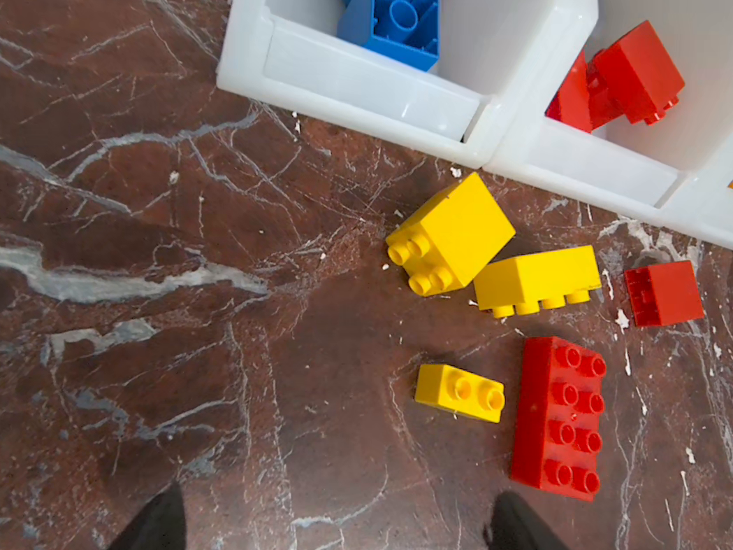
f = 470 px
Looking from the camera, on which side of the small red brick near (664, 292) would you find the small yellow brick near (460, 392), right or left? left
I want to add a text label beside the small red brick near (664, 292) on its side away from the gripper. Should it go to the right or left of the small red brick near (664, 292)? right
If I flick the long red brick near (557, 418) sideways toward whichever left-or-right border of the image is closest, does it go right or left? right
Suppose the photo fades out column by column, beginning on the right. Is the long red brick near (557, 418) gone before the middle of the picture? yes
